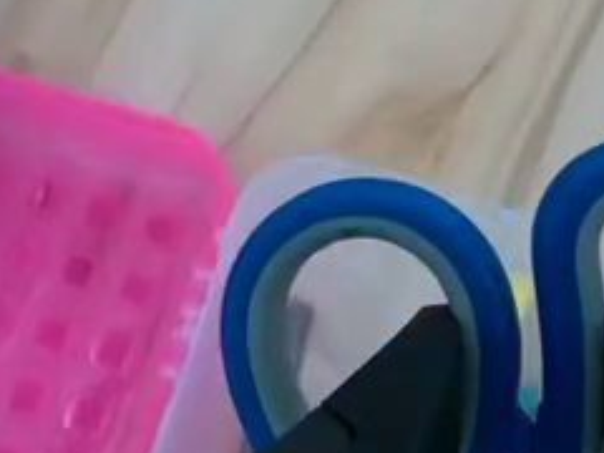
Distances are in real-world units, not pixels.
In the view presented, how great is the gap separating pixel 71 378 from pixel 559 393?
15.8 cm

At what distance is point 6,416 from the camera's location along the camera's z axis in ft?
0.75

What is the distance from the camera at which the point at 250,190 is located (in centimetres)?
20.0

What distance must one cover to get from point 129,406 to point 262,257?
0.13m

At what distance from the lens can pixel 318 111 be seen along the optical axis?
0.780 ft

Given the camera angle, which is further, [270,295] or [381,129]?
[381,129]

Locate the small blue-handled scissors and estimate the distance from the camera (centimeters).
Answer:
(492, 318), 10.3 centimeters

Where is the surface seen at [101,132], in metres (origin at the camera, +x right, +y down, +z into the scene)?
(-0.055, -0.027, 0.244)

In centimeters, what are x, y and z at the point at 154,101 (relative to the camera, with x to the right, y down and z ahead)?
(-4.1, -3.6, 24.6)

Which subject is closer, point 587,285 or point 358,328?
point 587,285

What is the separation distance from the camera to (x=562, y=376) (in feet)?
0.33

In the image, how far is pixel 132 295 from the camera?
0.23 m

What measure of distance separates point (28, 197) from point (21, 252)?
1.5 centimetres

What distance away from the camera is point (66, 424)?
225 millimetres

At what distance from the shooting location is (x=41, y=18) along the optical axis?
25.8 centimetres

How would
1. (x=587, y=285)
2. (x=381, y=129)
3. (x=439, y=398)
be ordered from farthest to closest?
(x=381, y=129), (x=587, y=285), (x=439, y=398)

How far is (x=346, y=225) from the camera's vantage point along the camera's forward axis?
10.5cm

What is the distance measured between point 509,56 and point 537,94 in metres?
0.01
